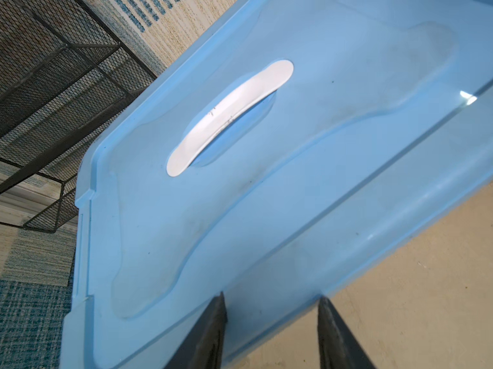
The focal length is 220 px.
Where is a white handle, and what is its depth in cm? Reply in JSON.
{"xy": [265, 82], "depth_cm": 16.3}
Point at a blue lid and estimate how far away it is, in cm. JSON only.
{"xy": [422, 90], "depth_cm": 10.6}
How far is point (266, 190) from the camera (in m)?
0.13
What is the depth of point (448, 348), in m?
0.19
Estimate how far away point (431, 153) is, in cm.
8.5
